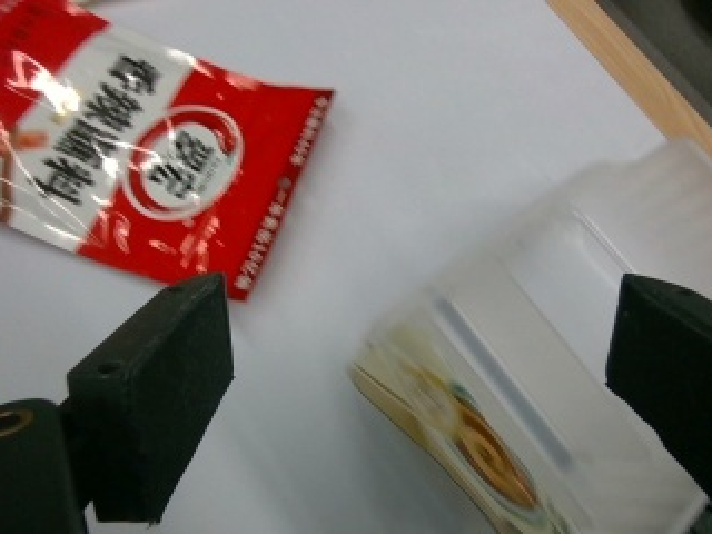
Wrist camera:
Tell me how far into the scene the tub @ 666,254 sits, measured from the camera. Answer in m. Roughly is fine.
0.32 meters

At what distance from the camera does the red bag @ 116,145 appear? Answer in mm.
293 millimeters

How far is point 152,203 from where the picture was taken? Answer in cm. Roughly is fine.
28 centimeters

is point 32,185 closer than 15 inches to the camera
yes

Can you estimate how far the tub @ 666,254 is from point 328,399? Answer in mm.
246 millimeters

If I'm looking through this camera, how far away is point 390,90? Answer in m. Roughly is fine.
0.36 meters

